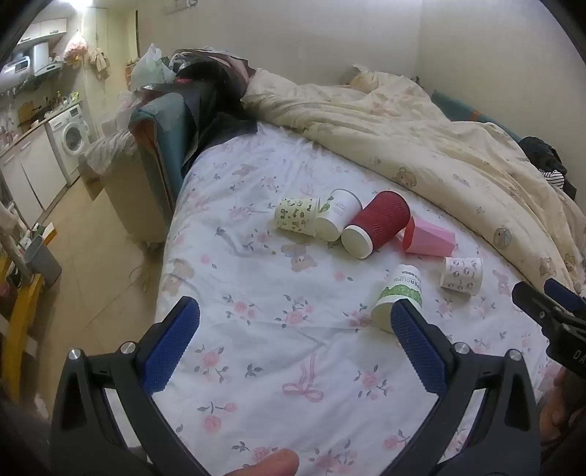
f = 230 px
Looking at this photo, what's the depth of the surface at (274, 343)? It's roughly 10.3 inches from the lens.
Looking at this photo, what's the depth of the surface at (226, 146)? It's roughly 24.0 inches from the lens.
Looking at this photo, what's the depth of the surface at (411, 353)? It's roughly 3.2 inches from the lens.
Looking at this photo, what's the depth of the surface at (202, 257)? It's roughly 13.3 inches from the lens.
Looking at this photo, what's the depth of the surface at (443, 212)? It's roughly 18.0 inches from the lens.
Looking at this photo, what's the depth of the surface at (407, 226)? It's roughly 15.3 inches from the lens.
